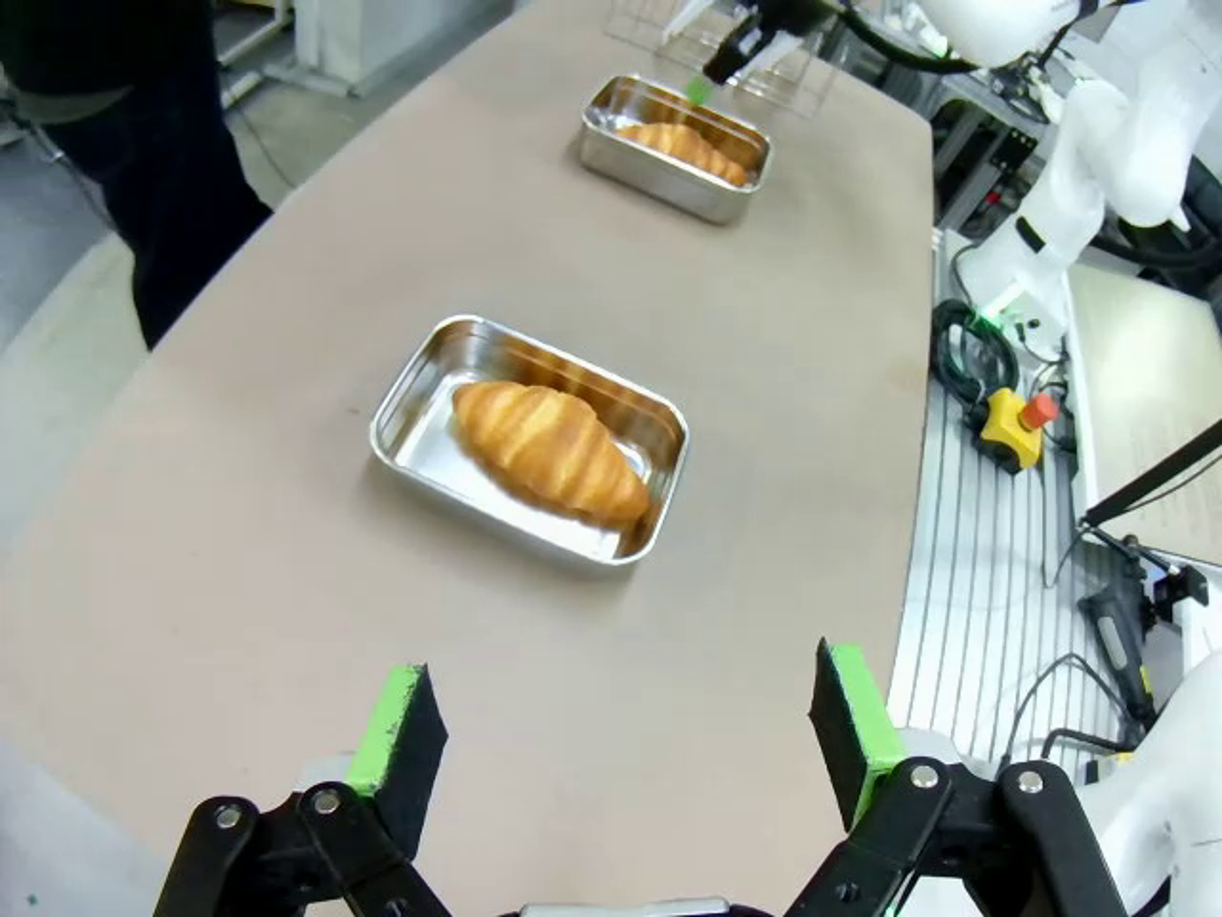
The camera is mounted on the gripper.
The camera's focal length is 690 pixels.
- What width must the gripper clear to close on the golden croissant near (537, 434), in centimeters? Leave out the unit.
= 7
